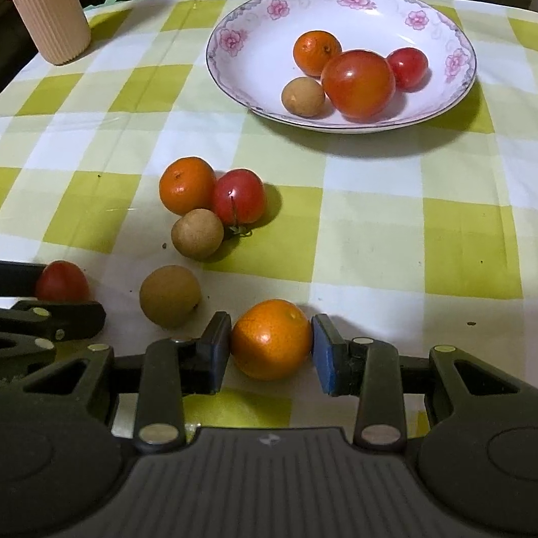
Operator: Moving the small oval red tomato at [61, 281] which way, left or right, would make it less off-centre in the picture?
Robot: right
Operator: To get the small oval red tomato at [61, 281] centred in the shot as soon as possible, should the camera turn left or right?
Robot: left
